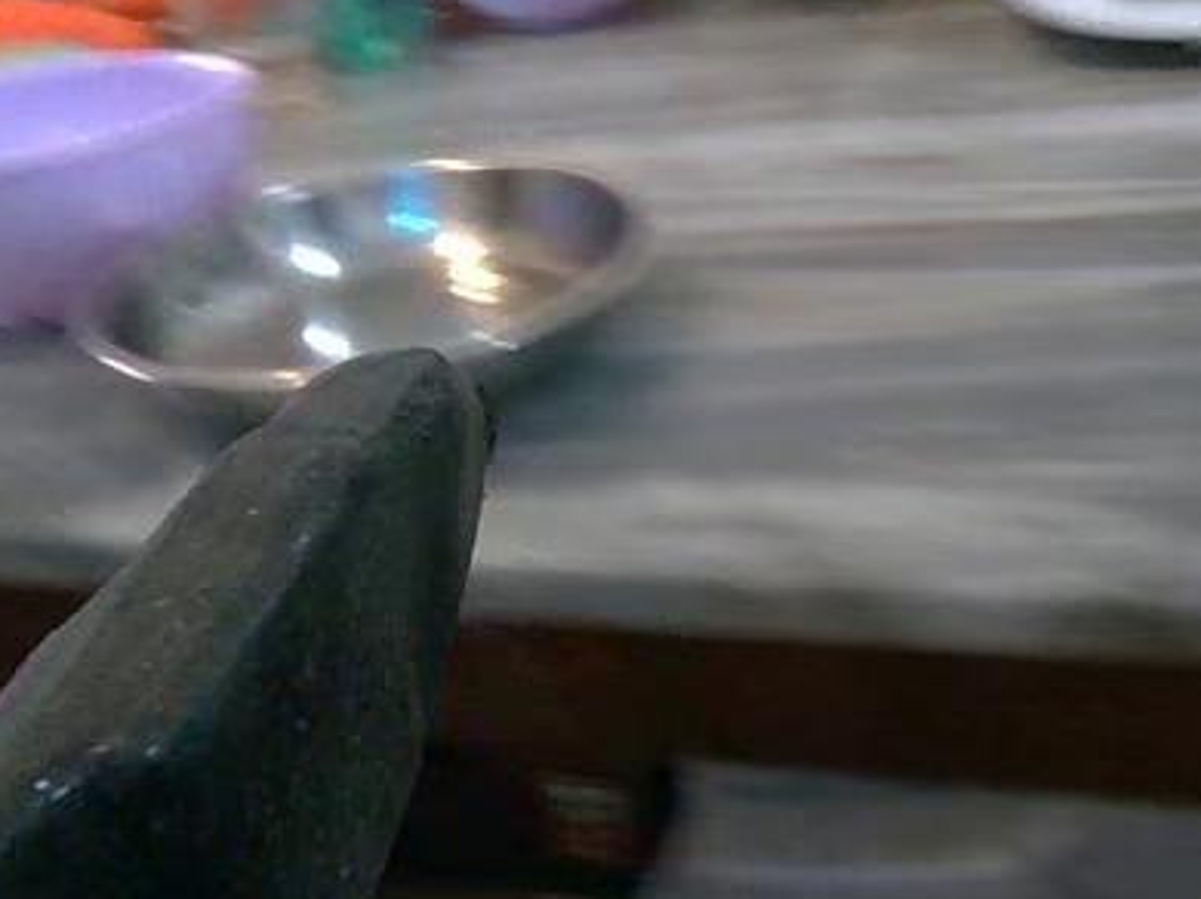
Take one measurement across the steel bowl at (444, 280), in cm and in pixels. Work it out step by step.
Real span ≈ 15.1 cm
Edge pixels: (100, 307), (643, 265)
Apparent span = √((643 - 100)² + (307 - 265)²) = 545 px
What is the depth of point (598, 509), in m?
0.282
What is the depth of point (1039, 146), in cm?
48.2
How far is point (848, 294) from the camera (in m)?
0.373
